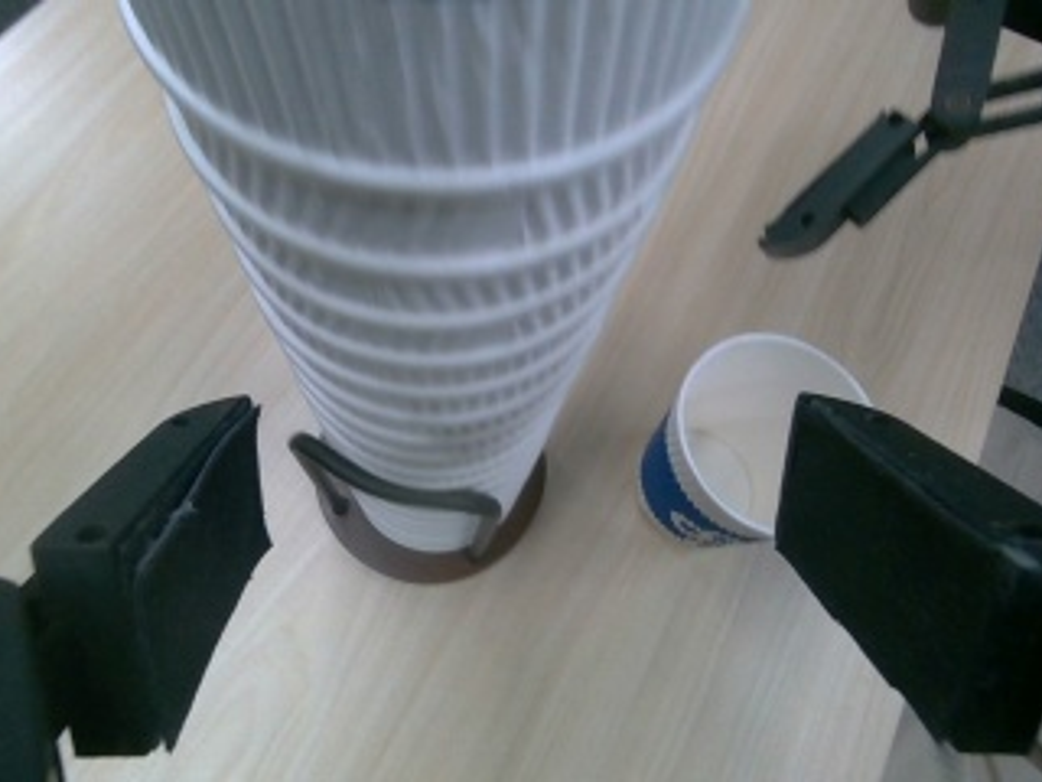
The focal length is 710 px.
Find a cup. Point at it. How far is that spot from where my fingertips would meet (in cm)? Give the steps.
Where the fingertips would meet: at (513, 438), depth ≈ 11.4 cm
Cup: at (718, 444), depth ≈ 34.9 cm
Ahead = object depth − fingertip depth = 34.9 − 11.4 = 23.5 cm
Right of the fingertips ≈ 12.1 cm
Down from the fingertips ≈ 1.9 cm
Total distance = √(ahead² + right² + down²) = √(23.5² + 12.1² + 1.9²) = 26.5 cm
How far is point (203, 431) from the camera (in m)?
0.084
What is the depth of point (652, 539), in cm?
33.5
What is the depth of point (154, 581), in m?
0.068
